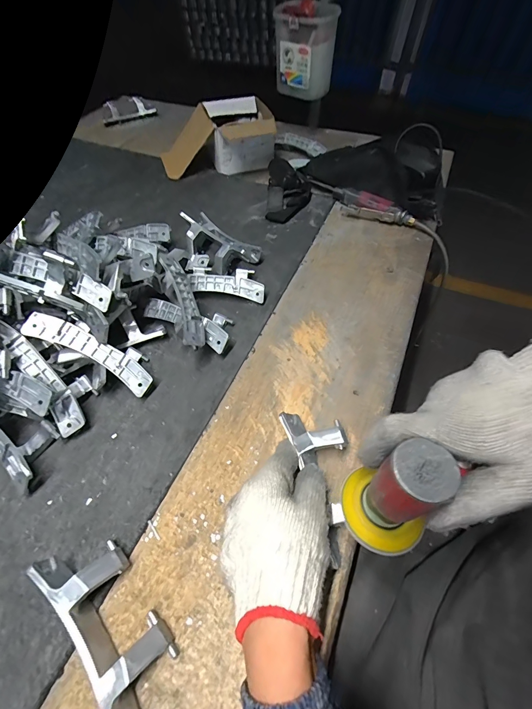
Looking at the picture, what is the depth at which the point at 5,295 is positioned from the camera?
35.6 centimetres

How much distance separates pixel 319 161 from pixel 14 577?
80.2cm

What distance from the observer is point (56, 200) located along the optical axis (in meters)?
0.659

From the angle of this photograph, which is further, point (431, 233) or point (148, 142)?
point (148, 142)

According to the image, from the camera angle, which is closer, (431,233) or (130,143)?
(431,233)

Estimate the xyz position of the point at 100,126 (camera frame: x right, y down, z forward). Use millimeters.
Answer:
(-457, -630, 889)

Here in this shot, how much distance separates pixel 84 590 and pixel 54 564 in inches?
1.79

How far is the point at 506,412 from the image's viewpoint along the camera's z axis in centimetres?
20.2

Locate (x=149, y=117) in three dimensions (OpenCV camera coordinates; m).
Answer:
(-0.337, -0.687, 0.930)

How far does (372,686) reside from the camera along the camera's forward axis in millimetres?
304

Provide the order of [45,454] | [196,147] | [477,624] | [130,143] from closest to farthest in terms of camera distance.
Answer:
[477,624] → [45,454] → [196,147] → [130,143]

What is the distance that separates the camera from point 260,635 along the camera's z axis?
0.685 ft

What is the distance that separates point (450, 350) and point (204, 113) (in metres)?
1.224

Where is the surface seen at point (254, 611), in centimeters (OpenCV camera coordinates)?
(-0.8, 17.2, 21.5)

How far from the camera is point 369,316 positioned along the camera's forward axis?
1.590ft

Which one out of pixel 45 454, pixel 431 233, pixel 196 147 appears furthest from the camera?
pixel 196 147

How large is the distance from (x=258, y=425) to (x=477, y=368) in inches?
9.27

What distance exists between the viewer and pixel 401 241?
57.7 centimetres

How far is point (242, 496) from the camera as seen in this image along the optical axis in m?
0.271

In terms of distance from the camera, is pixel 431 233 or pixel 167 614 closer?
pixel 167 614

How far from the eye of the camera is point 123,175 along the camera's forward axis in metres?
0.737

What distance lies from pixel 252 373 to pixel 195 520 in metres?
0.184

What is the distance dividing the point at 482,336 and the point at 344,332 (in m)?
1.183
